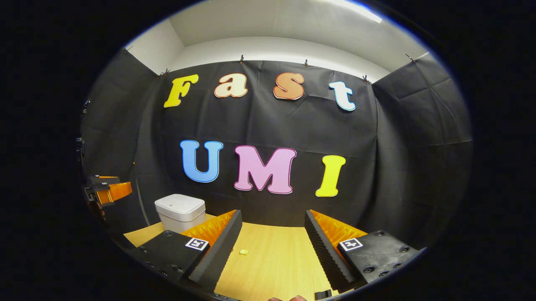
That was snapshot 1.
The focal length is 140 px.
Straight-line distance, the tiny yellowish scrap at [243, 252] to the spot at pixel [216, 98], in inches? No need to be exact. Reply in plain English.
From the tiny yellowish scrap at [243, 252] to the spot at pixel [216, 98] it is 42 inches.
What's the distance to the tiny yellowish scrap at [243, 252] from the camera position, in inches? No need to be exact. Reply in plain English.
The tiny yellowish scrap at [243, 252] lies at roughly 19 inches from the camera.
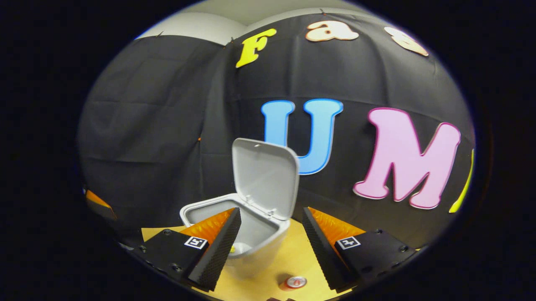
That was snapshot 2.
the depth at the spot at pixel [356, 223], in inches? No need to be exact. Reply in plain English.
Judging by eye, the spot at pixel [356, 223] is 14 inches from the camera.
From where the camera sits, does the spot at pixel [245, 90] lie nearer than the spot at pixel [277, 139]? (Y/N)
N
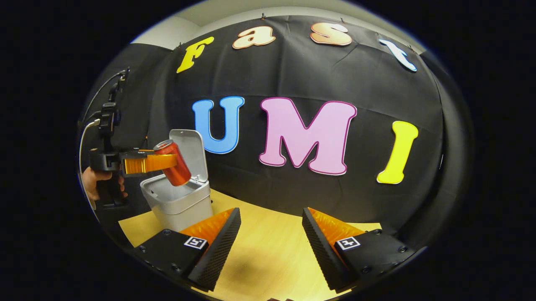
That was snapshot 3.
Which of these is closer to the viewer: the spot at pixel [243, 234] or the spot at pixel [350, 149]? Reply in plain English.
Of the spot at pixel [243, 234] and the spot at pixel [350, 149], nearest the camera position is the spot at pixel [350, 149].
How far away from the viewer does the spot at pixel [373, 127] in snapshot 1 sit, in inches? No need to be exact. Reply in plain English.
In camera coordinates, the spot at pixel [373, 127] in snapshot 1 has a depth of 28 inches.
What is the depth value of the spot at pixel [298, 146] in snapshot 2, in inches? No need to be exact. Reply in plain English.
The spot at pixel [298, 146] in snapshot 2 is at a depth of 20 inches.
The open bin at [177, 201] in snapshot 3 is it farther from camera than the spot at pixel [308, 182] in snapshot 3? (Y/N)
N
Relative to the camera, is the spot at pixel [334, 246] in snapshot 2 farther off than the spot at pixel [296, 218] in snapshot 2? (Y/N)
N
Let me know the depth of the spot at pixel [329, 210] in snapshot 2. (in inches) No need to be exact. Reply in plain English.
The camera's distance to the spot at pixel [329, 210] in snapshot 2 comes out to 17 inches.
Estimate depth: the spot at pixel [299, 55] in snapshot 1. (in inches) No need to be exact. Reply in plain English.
The camera depth at the spot at pixel [299, 55] in snapshot 1 is 33 inches.
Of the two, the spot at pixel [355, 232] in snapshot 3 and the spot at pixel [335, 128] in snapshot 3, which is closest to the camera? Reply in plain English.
Comparing the spot at pixel [355, 232] in snapshot 3 with the spot at pixel [335, 128] in snapshot 3, the nearer to the camera is the spot at pixel [355, 232] in snapshot 3.
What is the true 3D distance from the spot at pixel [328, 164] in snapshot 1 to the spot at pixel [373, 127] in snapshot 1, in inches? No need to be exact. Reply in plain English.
Going straight from the spot at pixel [328, 164] in snapshot 1 to the spot at pixel [373, 127] in snapshot 1 covers 19 inches.
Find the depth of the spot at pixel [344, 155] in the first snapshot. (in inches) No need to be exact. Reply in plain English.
Relative to the camera, the spot at pixel [344, 155] in the first snapshot sits at a depth of 28 inches.
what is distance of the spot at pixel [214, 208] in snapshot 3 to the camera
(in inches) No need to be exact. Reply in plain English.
Measured from the camera, the spot at pixel [214, 208] in snapshot 3 is 26 inches away.
